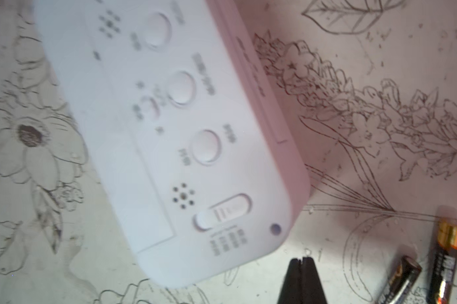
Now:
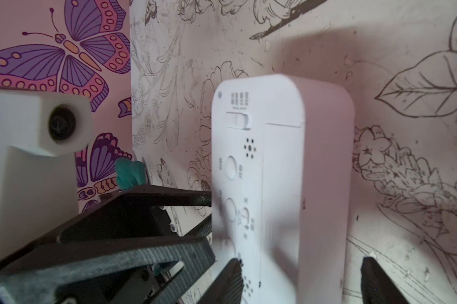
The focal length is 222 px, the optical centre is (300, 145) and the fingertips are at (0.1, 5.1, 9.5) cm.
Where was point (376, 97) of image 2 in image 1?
[302, 13]
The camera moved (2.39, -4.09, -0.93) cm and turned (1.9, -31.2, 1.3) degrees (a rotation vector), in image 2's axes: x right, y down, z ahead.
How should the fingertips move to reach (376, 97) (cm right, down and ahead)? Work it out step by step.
Match in image 1: (302, 13)
Lens distortion: small
Corrected for the turn = (302, 13) rotated by (-1.9, 31.2, -1.3) degrees = (432, 0)
Disparity in y = 0 - 97 = -97 px
Pixels from centre = 0 - 145 = -145 px
Depth = (focal length * move down - pixels from centre * move ahead) / disparity = (222 * (-4.09) - (-145) * (-0.93)) / (-97) = (-907.98 - 134.85) / (-97) = -1042.83 / (-97) = 10.8 cm
Right of the camera ≈ 3.6 cm
Down from the camera ≈ -2.1 cm
From the fingertips = (right, down, depth) - fingertips = (3.6, -2.1, 10.8) - (0.1, 5.1, 9.5) = (3.5, -7.2, 1.3) cm
Between the fingers? no
